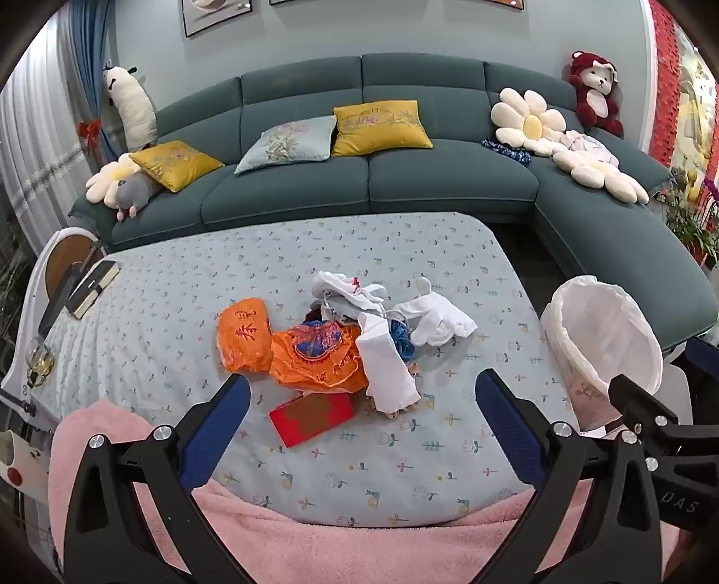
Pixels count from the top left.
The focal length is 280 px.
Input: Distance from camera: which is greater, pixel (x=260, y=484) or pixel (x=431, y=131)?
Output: I think pixel (x=431, y=131).
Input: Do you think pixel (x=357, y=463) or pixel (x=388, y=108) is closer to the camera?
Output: Looks like pixel (x=357, y=463).
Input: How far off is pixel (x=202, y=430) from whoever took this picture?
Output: Somewhere near 2.8 inches.
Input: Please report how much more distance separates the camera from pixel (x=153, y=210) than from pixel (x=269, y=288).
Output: Around 20.8 inches, I think.
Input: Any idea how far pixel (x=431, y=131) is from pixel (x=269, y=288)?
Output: Close to 48.1 inches.
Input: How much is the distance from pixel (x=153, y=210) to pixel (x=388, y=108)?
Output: Around 47.9 inches, point to point.
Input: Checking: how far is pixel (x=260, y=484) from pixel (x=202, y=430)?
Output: Roughly 10.0 inches in a straight line.
